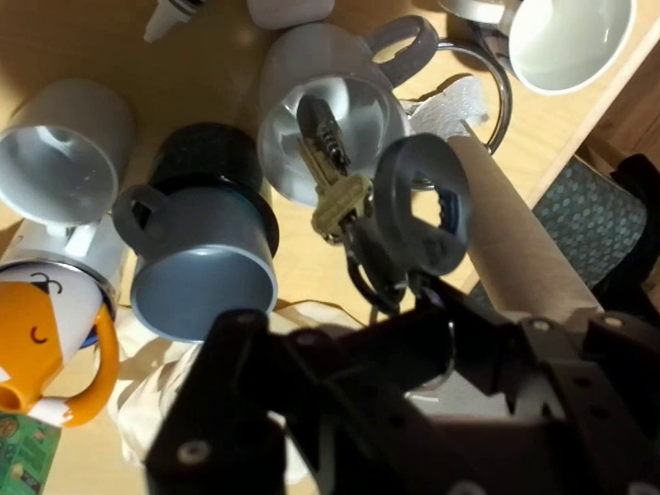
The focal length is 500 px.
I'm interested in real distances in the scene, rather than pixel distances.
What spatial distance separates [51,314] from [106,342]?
0.170ft

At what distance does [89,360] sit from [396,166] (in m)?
0.494

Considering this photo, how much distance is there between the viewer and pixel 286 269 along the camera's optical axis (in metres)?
0.506

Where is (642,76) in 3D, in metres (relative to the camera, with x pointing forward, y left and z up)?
(1.430, -0.893, 0.489)

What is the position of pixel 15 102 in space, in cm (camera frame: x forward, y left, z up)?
(37.2, 22.9, 10.5)

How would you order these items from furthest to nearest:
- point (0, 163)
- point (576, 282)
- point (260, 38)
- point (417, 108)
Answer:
point (417, 108)
point (260, 38)
point (0, 163)
point (576, 282)

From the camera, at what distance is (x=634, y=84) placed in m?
1.443

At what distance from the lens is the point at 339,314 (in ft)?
1.803

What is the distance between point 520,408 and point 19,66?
392 millimetres

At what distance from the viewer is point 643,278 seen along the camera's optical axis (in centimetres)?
108.1

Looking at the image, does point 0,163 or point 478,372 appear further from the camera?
point 0,163

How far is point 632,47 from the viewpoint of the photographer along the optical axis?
0.408m

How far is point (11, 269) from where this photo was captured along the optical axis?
353 millimetres

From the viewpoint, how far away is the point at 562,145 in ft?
1.517

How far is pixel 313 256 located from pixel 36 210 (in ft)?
0.802

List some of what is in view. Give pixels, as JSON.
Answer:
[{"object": "keys", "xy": [340, 196]}]

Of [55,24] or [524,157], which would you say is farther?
[524,157]

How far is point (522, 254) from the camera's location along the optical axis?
26.1 cm
